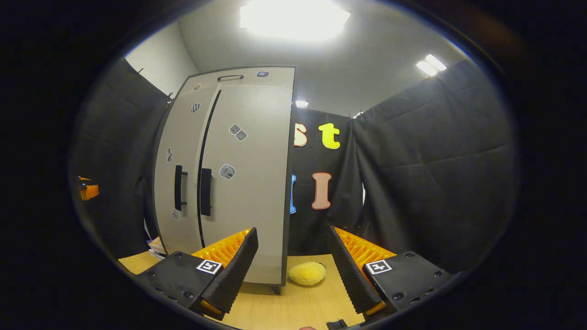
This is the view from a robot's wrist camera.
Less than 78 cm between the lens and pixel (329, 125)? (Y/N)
N
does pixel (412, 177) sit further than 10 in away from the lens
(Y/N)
Y
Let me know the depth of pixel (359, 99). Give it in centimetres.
114.7
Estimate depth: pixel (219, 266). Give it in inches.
2.4
